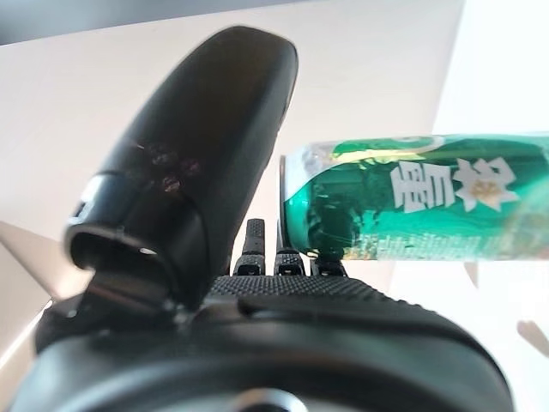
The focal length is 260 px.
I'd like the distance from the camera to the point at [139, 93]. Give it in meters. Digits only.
0.324
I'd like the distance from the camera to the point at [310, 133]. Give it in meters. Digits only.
0.317
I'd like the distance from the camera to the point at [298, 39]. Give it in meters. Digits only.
0.266
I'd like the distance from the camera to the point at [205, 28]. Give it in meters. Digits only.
0.274
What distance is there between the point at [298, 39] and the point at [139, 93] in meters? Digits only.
0.199
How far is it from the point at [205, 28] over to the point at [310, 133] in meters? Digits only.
0.161
